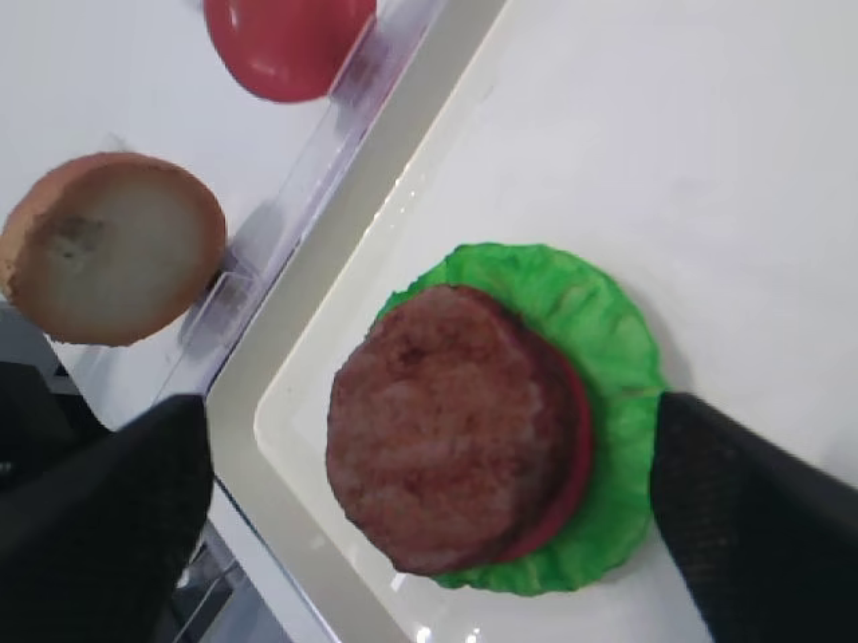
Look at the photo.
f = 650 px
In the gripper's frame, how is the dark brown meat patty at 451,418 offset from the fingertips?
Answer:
Right 0.6 centimeters, down 3.7 centimeters, forward 6.6 centimeters
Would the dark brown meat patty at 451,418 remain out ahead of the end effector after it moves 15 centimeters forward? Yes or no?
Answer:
No
